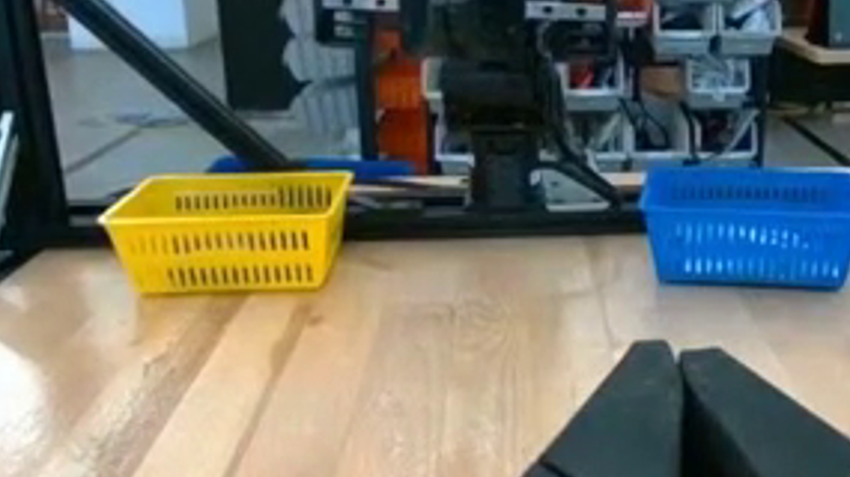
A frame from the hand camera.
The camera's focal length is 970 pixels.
[request] How broad is the yellow bin? Roughly is fine.
[reply] 0.15 metres
[request] Estimate the distance from the camera to the yellow bin. Roughly is fine.
[reply] 0.64 metres
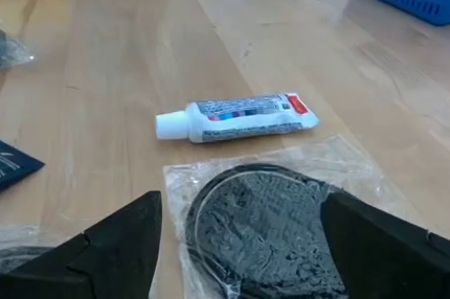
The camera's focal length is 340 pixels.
[request] Estimate the distance from the camera to the white tube. Roughly is fine.
[reply] 0.21 metres
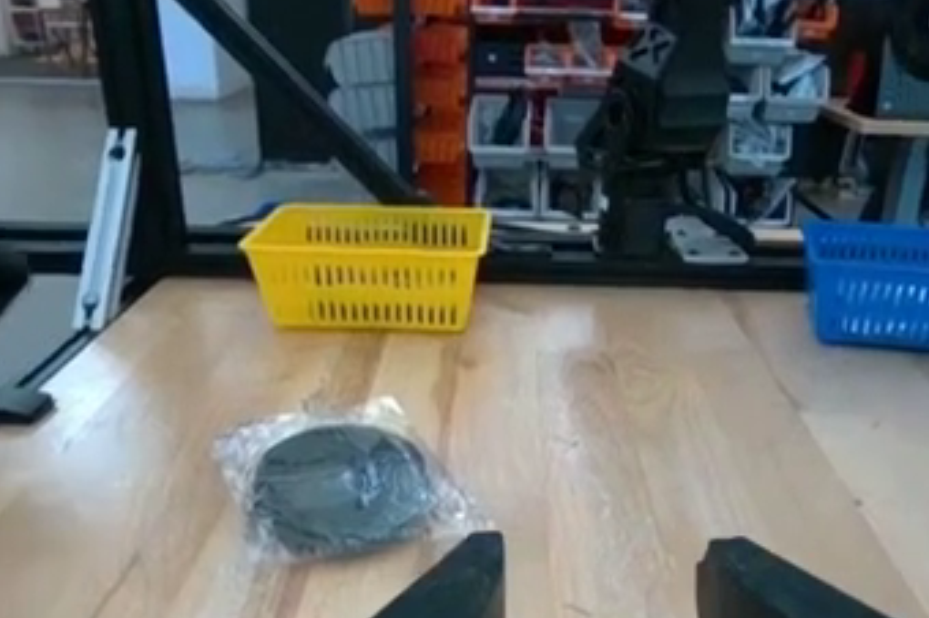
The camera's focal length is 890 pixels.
[request] Estimate the distance from the camera to the yellow bin. Roughly is fine.
[reply] 0.56 metres
